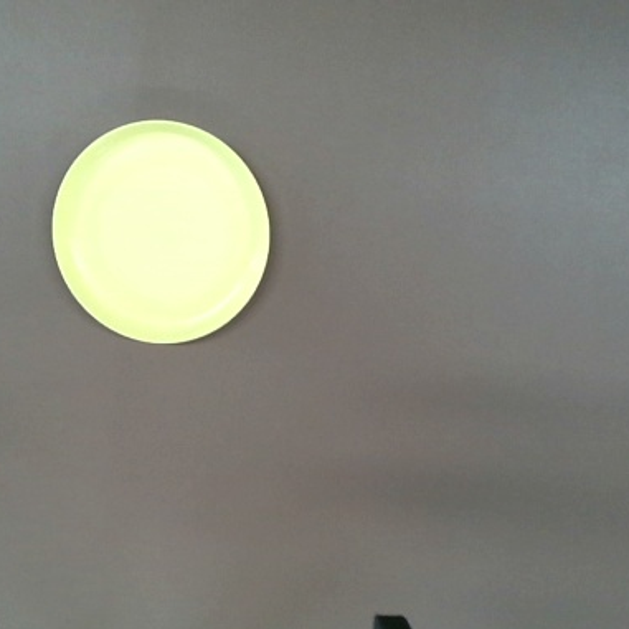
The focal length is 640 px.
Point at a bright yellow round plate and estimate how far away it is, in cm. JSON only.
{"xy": [160, 222], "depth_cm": 55.3}
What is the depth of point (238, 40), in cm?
51.3
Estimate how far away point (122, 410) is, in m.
0.606
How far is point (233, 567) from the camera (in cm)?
65.1
